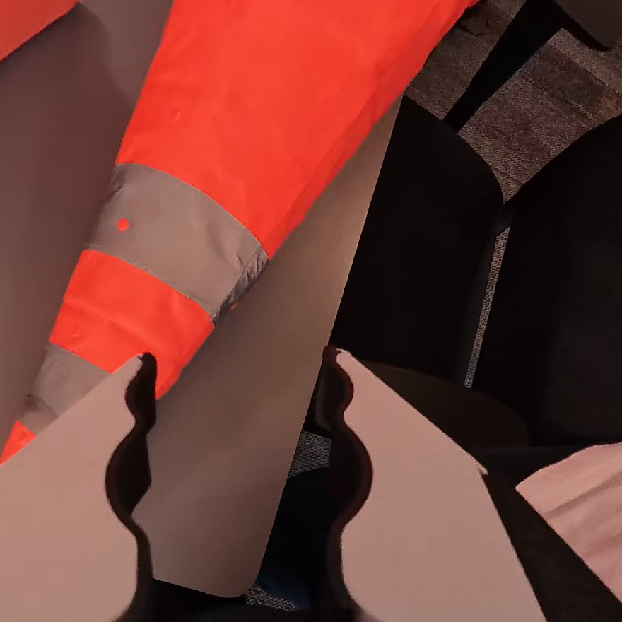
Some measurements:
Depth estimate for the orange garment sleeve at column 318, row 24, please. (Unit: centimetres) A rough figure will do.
Around 38 centimetres.

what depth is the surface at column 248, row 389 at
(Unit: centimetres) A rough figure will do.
Around 48 centimetres.

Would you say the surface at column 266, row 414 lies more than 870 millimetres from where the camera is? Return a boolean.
False

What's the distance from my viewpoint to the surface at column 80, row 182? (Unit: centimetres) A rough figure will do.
Around 46 centimetres.

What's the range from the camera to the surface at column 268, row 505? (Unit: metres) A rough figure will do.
Around 0.46 metres.

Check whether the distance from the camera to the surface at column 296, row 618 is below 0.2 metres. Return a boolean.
False

